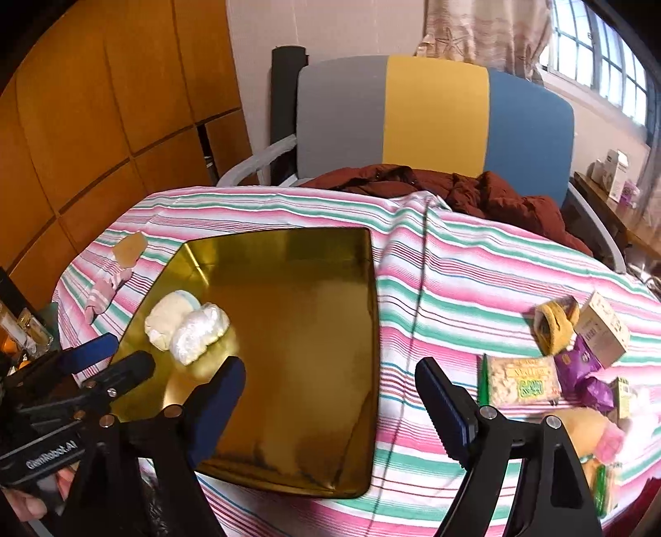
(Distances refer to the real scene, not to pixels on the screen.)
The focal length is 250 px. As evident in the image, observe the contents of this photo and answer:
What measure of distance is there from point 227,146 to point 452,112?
106.8 centimetres

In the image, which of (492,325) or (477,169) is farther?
(477,169)

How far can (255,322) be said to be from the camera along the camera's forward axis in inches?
10.76

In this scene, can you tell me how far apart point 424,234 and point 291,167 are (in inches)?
34.01

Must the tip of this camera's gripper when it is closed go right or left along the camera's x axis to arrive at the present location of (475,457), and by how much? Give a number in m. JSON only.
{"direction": "right", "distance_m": 0.043}

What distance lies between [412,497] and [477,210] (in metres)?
0.656

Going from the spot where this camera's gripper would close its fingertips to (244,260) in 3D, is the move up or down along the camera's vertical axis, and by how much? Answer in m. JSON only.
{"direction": "up", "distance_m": 0.074}

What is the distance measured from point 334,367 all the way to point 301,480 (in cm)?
10.8

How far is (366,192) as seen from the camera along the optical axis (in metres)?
0.592

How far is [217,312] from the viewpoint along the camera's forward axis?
0.812 feet

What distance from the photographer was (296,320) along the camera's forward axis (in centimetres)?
27.0

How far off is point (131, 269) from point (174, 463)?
48.8cm

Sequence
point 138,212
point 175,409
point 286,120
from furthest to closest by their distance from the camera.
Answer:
point 286,120 → point 138,212 → point 175,409

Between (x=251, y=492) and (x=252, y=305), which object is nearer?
(x=251, y=492)

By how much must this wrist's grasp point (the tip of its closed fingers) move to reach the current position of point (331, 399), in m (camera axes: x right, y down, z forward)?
(0.002, 0.060, 0.078)

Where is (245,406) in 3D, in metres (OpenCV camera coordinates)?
(-0.076, 0.109, 0.208)

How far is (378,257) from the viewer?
32.1 cm

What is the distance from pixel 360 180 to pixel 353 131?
35.8 centimetres

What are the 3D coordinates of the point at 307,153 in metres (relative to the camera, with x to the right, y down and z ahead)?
(-0.084, -0.549, 0.937)

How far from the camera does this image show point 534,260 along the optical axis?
0.987 ft

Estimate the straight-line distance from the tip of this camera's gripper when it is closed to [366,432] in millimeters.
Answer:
100

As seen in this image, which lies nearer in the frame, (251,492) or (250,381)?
(251,492)

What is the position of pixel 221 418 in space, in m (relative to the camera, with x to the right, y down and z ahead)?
(-0.039, 0.048, 0.079)

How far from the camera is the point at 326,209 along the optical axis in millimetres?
422

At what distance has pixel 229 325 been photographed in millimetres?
273

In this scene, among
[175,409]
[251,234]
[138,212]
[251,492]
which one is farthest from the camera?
[138,212]

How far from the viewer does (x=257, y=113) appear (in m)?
1.119
